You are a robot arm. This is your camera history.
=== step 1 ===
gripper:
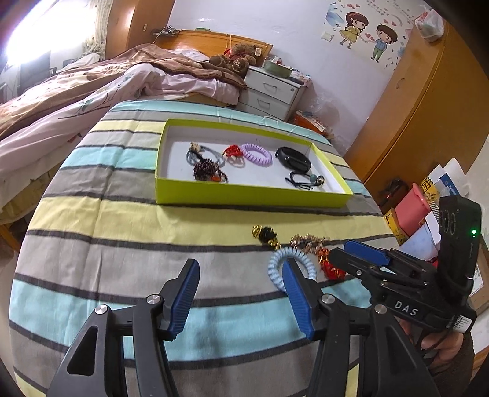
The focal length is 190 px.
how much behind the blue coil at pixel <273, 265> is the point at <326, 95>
113.0 centimeters
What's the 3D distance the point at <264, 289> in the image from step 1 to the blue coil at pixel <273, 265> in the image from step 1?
2.5 centimeters
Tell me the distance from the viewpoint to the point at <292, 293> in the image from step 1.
9.7 centimeters
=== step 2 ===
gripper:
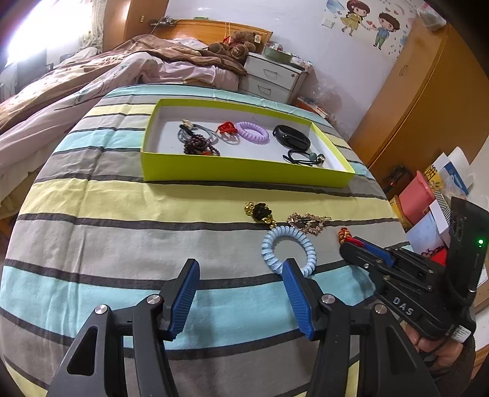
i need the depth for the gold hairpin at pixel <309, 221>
19.8 centimeters
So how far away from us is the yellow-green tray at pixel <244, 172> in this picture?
19.0 centimeters
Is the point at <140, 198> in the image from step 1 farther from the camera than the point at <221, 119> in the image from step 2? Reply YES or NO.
NO
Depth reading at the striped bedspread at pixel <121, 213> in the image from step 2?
14.0 centimeters
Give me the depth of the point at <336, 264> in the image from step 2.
17.3 centimeters
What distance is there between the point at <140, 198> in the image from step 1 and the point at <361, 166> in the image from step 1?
123.7 centimeters
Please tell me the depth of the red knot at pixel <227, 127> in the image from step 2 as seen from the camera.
23.8 centimeters
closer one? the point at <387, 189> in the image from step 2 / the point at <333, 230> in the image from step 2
the point at <333, 230> in the image from step 2
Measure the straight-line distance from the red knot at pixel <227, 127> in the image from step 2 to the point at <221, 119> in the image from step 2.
5.4 centimeters
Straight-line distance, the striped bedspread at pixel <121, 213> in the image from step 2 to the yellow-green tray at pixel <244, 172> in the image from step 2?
12.6 centimeters
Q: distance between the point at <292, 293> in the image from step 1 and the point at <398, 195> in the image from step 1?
114.1 centimeters
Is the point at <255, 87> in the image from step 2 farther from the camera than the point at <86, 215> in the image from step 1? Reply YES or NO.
YES
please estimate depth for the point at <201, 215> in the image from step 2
16.5 centimeters
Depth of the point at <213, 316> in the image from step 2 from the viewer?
11.6 centimeters
